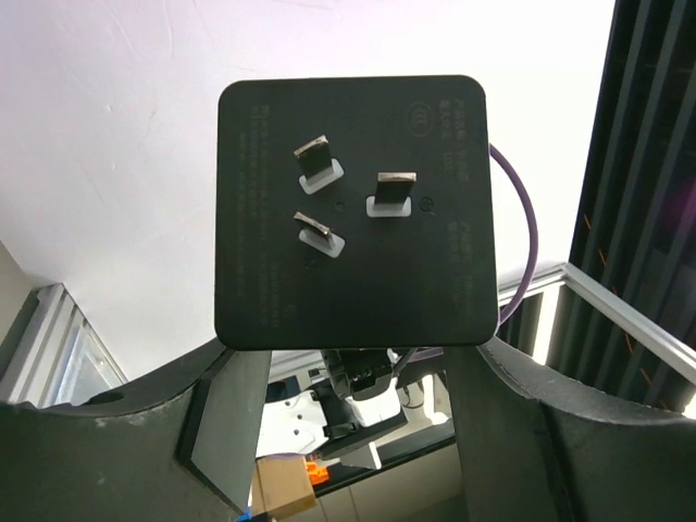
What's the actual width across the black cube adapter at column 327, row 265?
6.6 centimeters
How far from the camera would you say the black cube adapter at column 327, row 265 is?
10.1 centimeters
